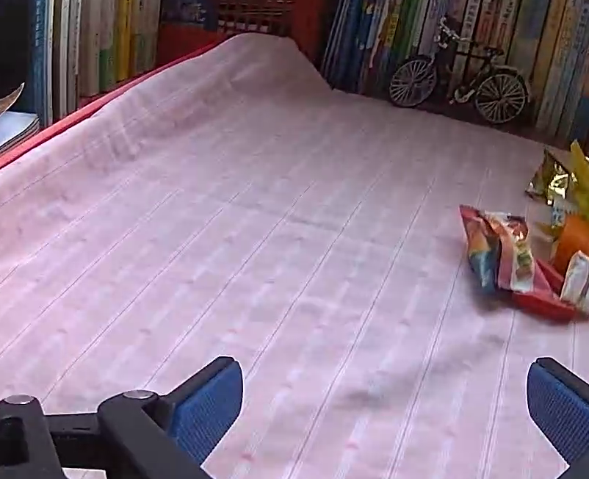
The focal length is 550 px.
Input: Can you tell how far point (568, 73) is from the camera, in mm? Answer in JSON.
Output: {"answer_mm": 569}
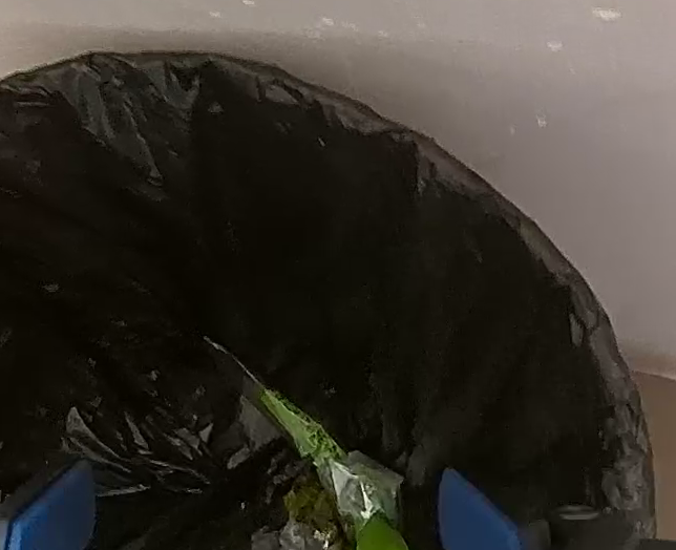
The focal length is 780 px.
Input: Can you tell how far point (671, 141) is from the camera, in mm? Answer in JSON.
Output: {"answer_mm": 221}
